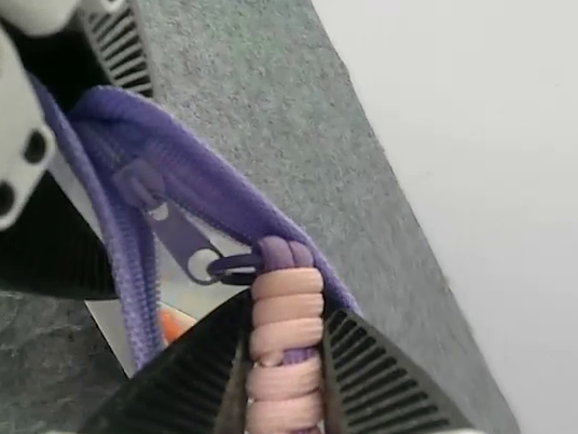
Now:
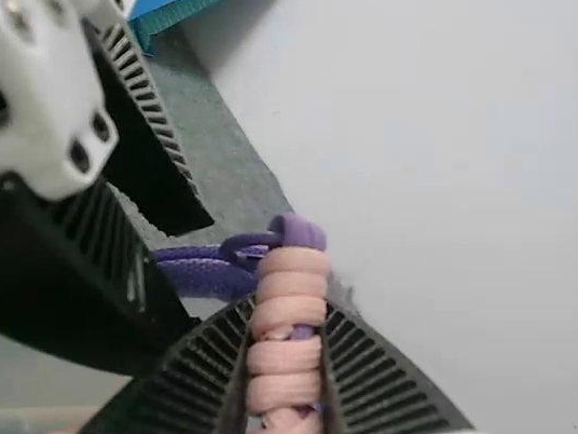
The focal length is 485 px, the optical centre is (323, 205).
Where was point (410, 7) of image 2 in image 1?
out of view
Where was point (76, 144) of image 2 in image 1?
on the gripper
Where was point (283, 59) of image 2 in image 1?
out of view
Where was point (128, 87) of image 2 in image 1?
on the gripper
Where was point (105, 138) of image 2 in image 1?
on the gripper
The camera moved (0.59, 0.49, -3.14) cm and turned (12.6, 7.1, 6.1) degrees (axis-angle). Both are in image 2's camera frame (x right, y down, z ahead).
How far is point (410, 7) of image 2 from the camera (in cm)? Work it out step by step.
In image 1: out of view, so can't triangulate
Depth ~ 51.4 cm
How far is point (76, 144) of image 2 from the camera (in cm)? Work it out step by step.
In image 1: it moves with the camera, so can't triangulate
Depth ~ 8.0 cm
